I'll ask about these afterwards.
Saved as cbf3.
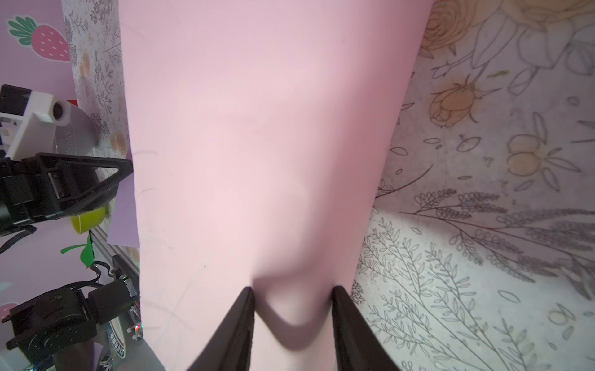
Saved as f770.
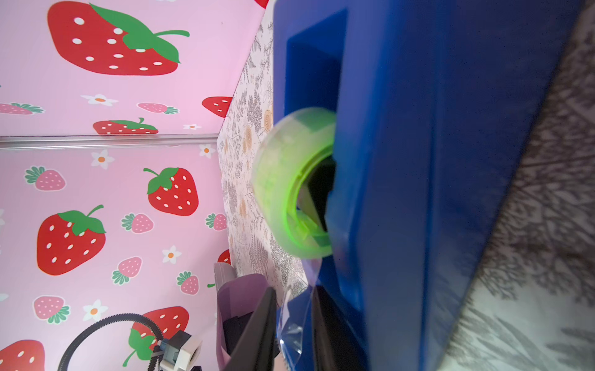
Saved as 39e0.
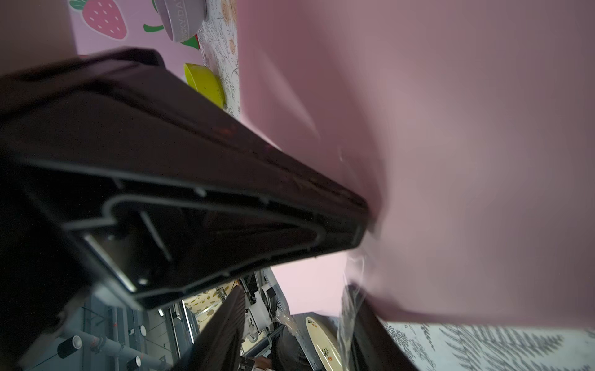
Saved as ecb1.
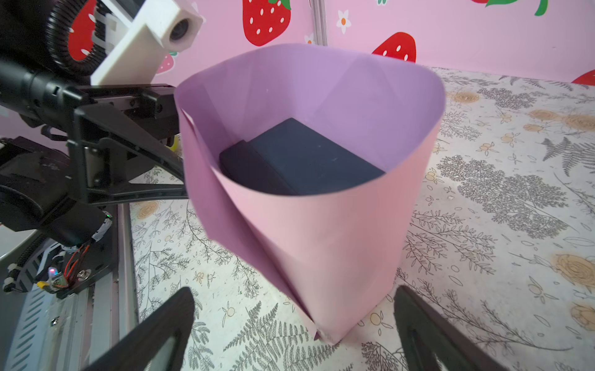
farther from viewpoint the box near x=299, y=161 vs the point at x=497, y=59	the point at x=497, y=59
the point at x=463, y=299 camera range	7.2 inches
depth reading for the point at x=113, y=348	2.5 inches
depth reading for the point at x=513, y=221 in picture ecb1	8.6 inches
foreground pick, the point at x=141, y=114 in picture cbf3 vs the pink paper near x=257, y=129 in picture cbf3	the pink paper near x=257, y=129 in picture cbf3
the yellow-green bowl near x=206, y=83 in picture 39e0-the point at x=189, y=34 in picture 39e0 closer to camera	the point at x=189, y=34 in picture 39e0
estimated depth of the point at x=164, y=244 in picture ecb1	12.0 inches
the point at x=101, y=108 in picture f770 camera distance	21.0 inches
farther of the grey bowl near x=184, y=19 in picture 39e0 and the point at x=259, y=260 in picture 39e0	the grey bowl near x=184, y=19 in picture 39e0
